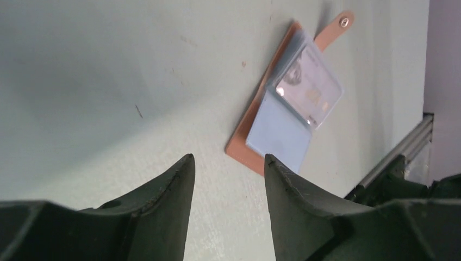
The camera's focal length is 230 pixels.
<question>Do you know how wide the pale VIP card at (309,89) is? In metres, please.</question>
<answer>0.059</answer>
